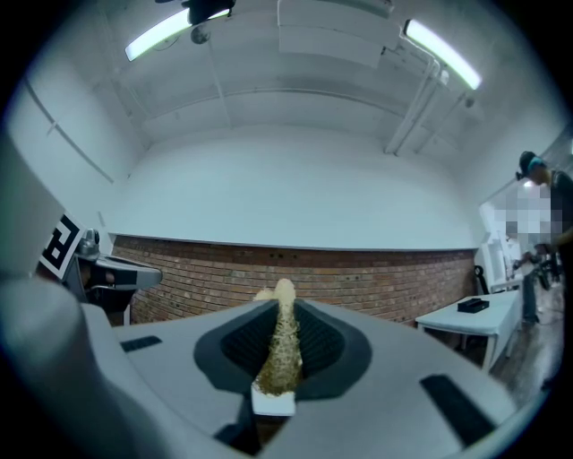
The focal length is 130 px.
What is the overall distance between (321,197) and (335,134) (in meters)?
1.10

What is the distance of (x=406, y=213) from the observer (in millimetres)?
1131

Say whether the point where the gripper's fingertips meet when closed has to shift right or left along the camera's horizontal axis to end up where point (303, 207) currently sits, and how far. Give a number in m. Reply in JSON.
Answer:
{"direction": "right", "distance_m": 0.138}

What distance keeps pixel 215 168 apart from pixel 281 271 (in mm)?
1211

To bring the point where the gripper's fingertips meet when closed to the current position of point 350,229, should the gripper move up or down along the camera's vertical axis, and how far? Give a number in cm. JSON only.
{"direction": "up", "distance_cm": 6.3}

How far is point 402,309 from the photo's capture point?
3.019 feet

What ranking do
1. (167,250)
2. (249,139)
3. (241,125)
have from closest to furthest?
(167,250) < (249,139) < (241,125)

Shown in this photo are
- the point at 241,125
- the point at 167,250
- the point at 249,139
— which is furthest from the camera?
the point at 241,125

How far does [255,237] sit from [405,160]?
2226 millimetres

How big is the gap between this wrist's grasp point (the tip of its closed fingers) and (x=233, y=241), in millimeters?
966

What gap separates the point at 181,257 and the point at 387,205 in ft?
6.65

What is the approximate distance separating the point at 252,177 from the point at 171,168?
1.13m

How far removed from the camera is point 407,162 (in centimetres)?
143.7

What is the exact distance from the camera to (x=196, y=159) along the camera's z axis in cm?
130.3

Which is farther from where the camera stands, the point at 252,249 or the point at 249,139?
the point at 249,139

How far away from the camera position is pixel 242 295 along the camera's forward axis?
967 millimetres

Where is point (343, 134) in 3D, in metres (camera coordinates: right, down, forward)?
(0.748, -1.304, 1.537)

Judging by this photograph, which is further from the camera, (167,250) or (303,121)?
(303,121)

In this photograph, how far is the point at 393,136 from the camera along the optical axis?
49.80 inches

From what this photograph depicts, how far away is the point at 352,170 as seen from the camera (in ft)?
4.23

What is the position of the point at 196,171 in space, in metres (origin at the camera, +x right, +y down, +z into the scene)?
(-0.988, -0.642, 1.232)

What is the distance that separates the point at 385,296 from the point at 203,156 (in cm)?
236.3

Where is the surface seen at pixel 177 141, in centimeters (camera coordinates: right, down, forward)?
(-164.6, -134.2, 146.4)

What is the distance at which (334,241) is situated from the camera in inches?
39.63

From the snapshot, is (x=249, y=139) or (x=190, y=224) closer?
(x=190, y=224)

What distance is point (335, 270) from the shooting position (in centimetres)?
106.0

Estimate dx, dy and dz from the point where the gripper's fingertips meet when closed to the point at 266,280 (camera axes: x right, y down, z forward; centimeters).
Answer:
(-16.3, 33.0, 91.2)
